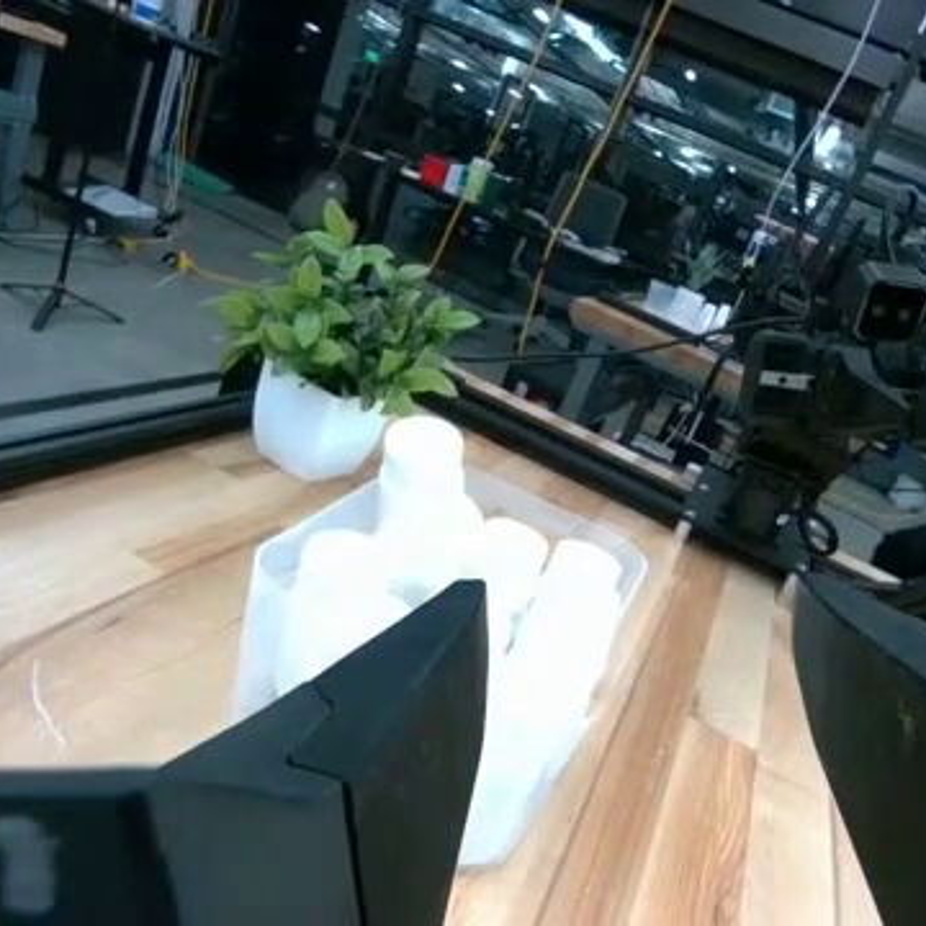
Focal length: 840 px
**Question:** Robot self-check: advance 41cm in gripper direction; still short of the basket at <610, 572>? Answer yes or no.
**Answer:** No.

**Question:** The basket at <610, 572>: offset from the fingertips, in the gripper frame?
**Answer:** Right 0.8cm, down 14.1cm and forward 29.2cm.

